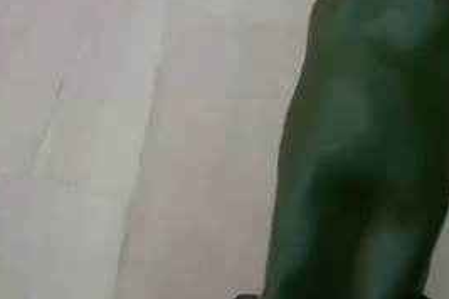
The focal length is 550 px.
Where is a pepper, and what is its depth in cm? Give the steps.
Pixel: (367, 146)
Edge pixels: (273, 225), (432, 250)
Size in the image = √((432 − 273)² + (250 − 225)²) = 161 px
Actual size ≈ 2.8 cm
Depth = focal length × actual size / size in the image = 550 × 2.8 / 161 = 9.6 cm
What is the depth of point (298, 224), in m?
0.091
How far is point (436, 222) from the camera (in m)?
0.094
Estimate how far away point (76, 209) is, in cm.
13.0
